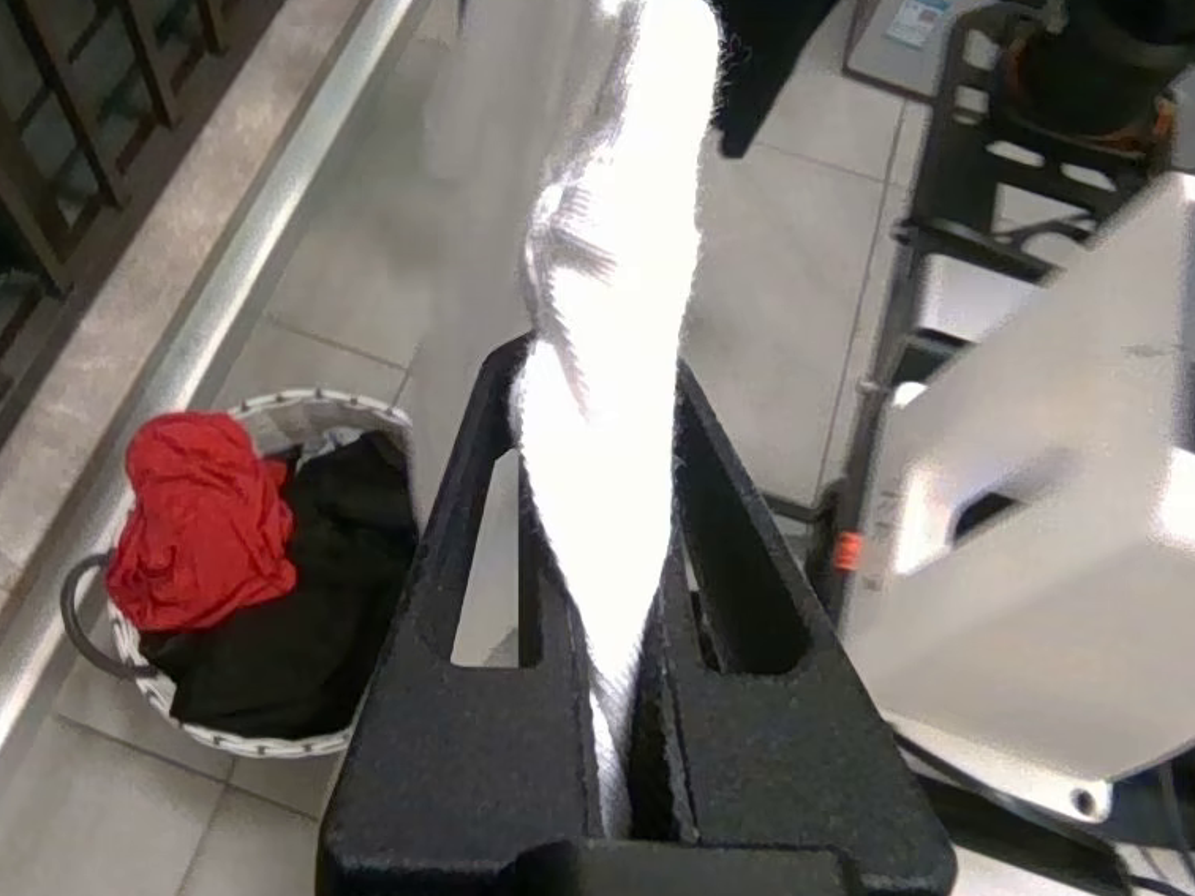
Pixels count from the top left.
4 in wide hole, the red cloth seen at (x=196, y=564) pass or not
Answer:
no
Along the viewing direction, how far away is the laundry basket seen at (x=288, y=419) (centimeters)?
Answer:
107.8
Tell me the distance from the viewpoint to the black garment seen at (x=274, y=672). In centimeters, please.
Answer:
94.8
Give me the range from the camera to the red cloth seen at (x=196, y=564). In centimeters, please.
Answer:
95.4
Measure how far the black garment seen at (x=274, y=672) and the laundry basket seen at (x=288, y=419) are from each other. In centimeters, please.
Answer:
26.7
